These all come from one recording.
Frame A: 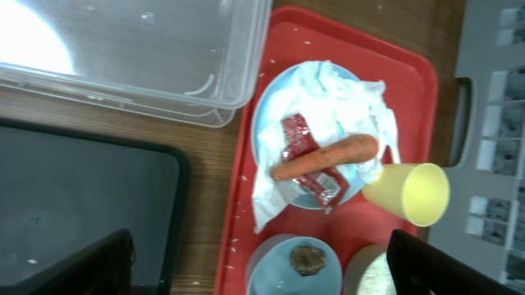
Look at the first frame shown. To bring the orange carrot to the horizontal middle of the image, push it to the left.
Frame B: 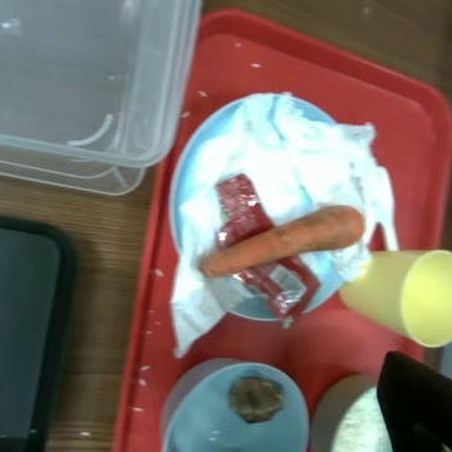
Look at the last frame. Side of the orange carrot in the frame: right.
